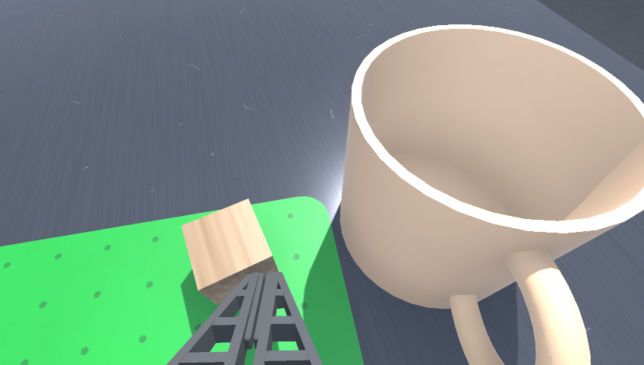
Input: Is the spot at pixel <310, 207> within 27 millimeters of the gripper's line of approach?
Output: Yes.
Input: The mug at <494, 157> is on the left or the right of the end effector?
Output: Right.
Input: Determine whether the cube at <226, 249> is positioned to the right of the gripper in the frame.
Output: No.
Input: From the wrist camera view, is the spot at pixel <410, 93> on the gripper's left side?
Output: No.
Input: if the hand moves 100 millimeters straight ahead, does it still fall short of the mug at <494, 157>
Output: No.
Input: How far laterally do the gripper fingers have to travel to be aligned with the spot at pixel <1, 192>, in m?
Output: Left 0.157 meters.
